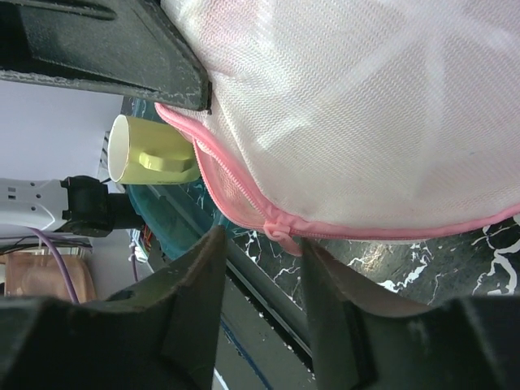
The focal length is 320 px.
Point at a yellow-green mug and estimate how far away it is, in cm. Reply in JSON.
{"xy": [150, 150], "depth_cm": 36.6}
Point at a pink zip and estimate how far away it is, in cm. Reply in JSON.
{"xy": [280, 231], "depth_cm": 12.3}
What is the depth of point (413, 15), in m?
0.080
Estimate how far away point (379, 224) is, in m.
0.120
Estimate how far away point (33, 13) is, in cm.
10.1
